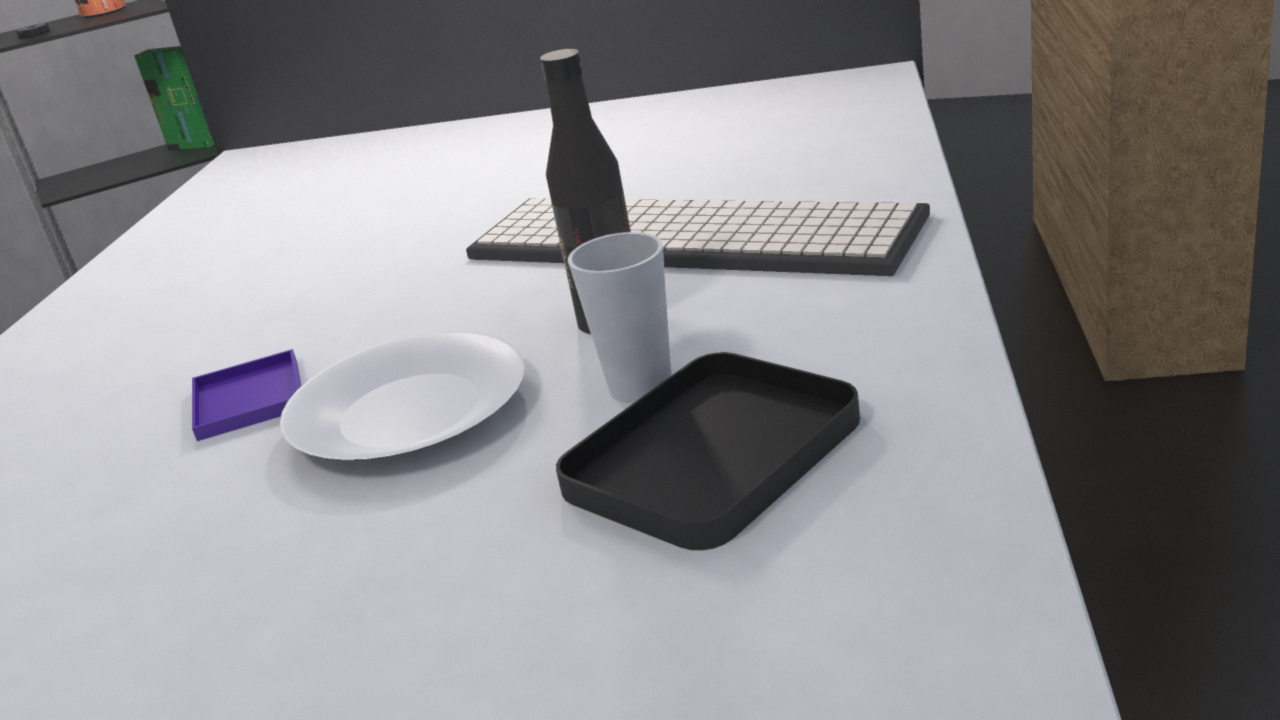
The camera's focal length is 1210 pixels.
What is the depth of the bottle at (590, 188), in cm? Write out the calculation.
Actual size ≈ 5.8 cm
Opposite edges: (550, 197), (621, 182)
Size in pixels = √((621 − 550)² + (197 − 182)²) = 73 px
Distance from the camera = focal length × actual size / size in pixels = 1210 × 5.8 / 73 = 96.1 cm
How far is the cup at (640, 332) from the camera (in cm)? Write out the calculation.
Actual size ≈ 11.9 cm
Opposite edges: (609, 235), (657, 385)
Size in pixels = √((657 − 609)² + (385 − 235)²) = 157 px
Distance from the camera = focal length × actual size / size in pixels = 1210 × 11.9 / 157 = 91.7 cm
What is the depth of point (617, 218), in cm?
98.1
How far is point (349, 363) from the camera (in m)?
1.010
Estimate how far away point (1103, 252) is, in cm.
224.7
